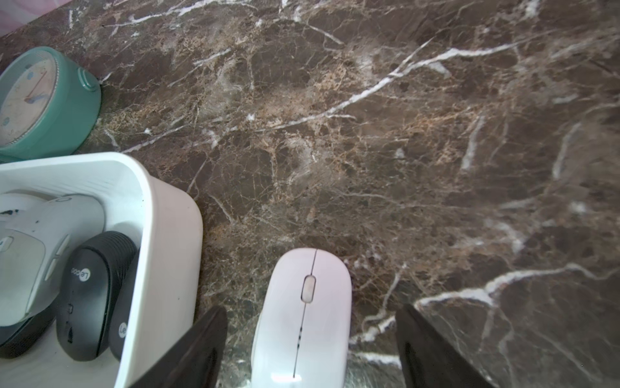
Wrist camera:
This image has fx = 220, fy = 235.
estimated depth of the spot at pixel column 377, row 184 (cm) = 17.0
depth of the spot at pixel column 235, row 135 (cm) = 21.2
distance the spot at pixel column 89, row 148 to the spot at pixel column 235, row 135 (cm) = 19.2
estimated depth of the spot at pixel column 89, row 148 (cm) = 25.6
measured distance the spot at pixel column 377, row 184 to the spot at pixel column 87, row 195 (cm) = 28.0
